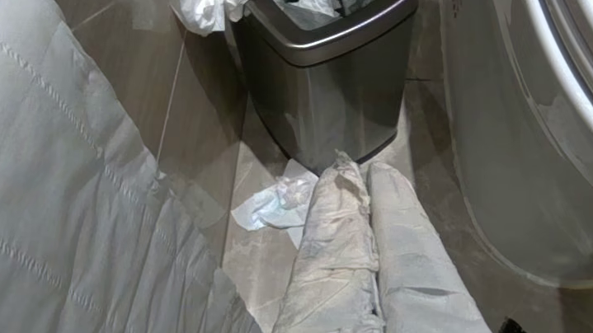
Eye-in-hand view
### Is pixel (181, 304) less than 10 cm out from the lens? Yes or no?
No.

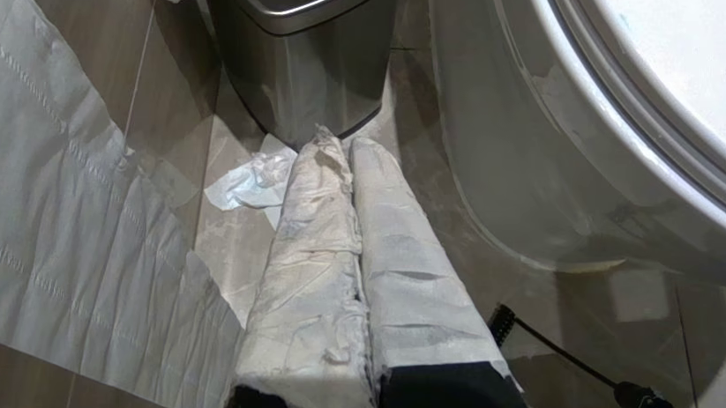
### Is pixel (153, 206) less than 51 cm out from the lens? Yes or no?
Yes.

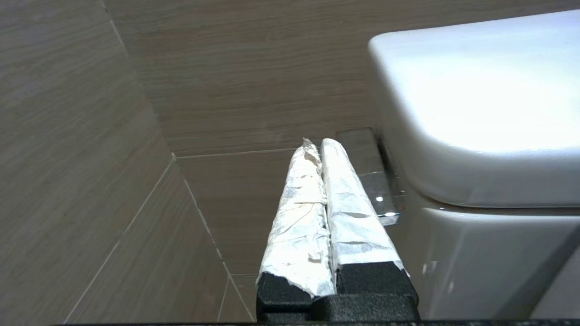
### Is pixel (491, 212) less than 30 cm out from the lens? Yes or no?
Yes.

